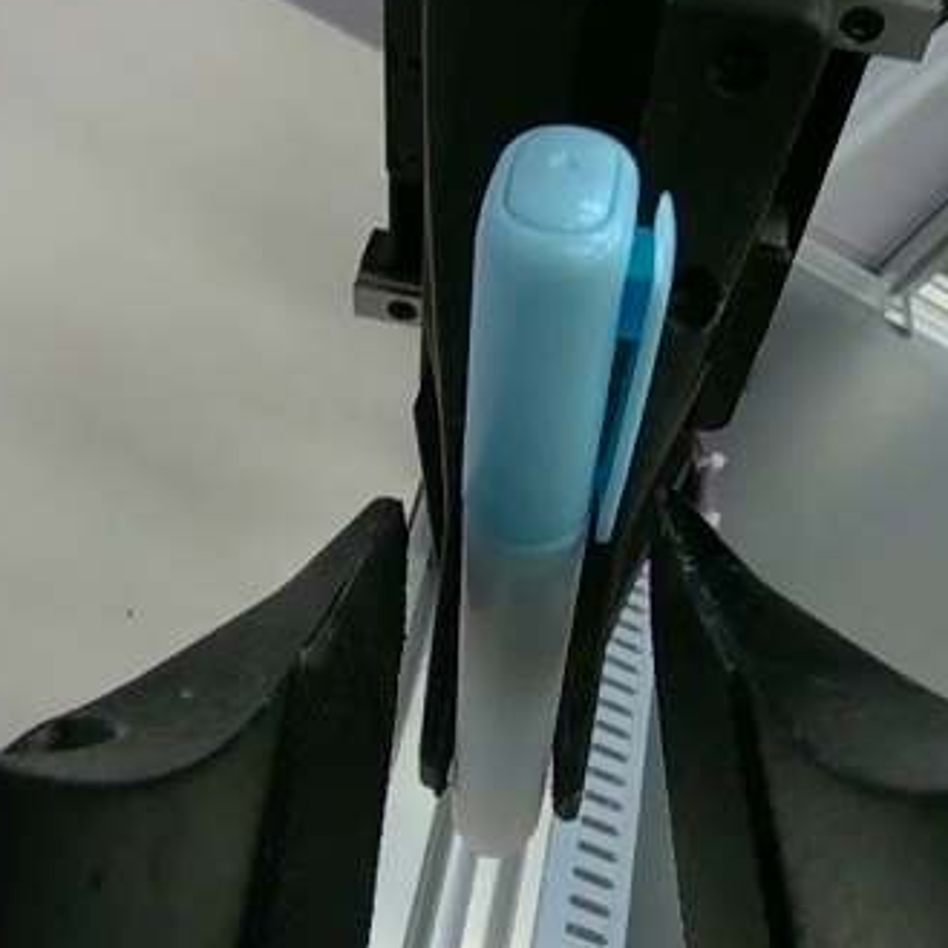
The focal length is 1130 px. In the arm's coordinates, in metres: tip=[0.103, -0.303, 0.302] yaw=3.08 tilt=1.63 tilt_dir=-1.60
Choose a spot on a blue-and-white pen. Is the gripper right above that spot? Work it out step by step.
Blue-and-white pen: at (569, 280)
Where the gripper would land: (462, 589)
Gap right in the picture: about -0.019 m (measured in the arm's xy plane; from this camera angle, the point appears right of the landing spot)
Gap up in the picture: about -0.015 m (measured in the arm's xy plane; from this camera angle, the point appears above the landing spot)
Picture right, in the arm's axes = (cos(yaw), sin(yaw)) = (cos(3.08), sin(3.08)) = (-0.998, 0.062)
Picture up, in the arm's axes = (-sin(yaw), cos(yaw)) = (-0.062, -0.998)
Move = gap right * picture right + gap up * picture up = -0.019 * (-0.998, 0.062) + (-0.015) * (-0.062, -0.998) = (0.020, 0.014) m
Target = tip + move = (0.103, -0.303) + (0.020, 0.014) = (0.123, -0.289) m
Length of the move = sqrt(0.020^2 + 0.014^2) = 0.024 m
Lined up (within 0.02 m)? 0.024 >= 0.02, so no
